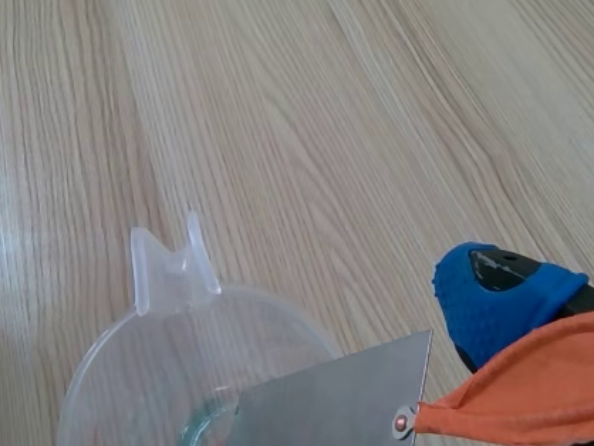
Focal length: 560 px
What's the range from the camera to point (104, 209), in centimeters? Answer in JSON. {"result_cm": 31}
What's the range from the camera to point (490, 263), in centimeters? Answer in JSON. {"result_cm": 10}
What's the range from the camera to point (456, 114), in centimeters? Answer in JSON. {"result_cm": 34}
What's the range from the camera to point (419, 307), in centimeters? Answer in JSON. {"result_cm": 28}
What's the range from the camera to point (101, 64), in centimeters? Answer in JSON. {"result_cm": 37}
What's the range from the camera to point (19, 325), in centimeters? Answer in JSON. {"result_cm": 28}
